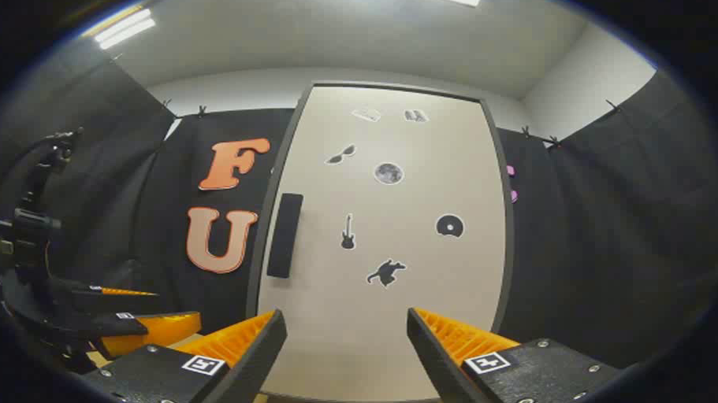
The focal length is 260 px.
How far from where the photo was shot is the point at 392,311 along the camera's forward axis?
0.309m

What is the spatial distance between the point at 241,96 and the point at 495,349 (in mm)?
2254

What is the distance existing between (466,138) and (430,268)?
258 mm

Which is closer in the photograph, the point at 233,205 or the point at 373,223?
the point at 373,223

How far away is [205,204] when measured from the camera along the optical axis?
0.894m

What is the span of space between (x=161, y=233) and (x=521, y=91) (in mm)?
3120

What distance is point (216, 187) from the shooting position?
92.3cm

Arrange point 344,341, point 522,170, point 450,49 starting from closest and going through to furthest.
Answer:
1. point 344,341
2. point 522,170
3. point 450,49

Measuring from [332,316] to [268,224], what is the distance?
0.178 metres

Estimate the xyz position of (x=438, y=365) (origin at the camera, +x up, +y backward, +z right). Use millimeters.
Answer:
(-81, -84, 37)

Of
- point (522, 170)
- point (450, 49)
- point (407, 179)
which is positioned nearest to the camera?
point (407, 179)

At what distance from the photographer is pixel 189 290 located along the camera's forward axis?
2.543ft

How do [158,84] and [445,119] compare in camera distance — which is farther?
[158,84]

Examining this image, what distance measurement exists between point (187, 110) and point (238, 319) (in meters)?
2.040

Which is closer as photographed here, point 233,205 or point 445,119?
point 445,119

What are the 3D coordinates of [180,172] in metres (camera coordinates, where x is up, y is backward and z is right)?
(0.166, -0.934, -0.814)

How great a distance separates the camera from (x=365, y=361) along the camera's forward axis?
0.936 ft

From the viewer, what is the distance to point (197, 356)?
62 millimetres

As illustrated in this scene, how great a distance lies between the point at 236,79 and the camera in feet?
6.084

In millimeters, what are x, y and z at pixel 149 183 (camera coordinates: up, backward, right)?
(114, -855, -963)

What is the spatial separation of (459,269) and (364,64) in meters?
2.221

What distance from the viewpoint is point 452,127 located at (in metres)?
0.412

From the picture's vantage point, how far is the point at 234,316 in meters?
0.754
